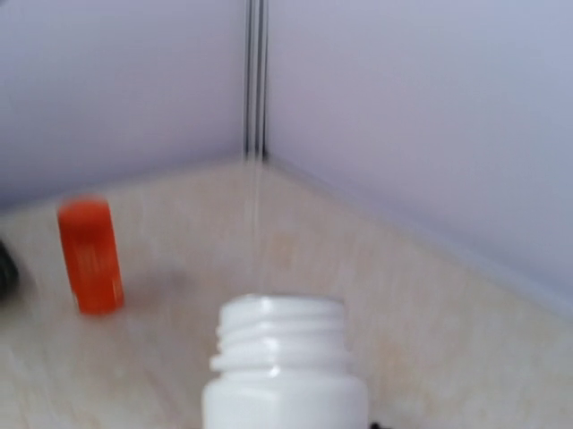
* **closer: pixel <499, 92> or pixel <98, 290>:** Pixel <98, 290>.
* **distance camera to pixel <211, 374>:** 0.384 m.
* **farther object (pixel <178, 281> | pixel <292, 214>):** Pixel <292, 214>.
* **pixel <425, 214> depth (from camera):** 0.658 m.
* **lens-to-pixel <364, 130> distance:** 0.713 m.
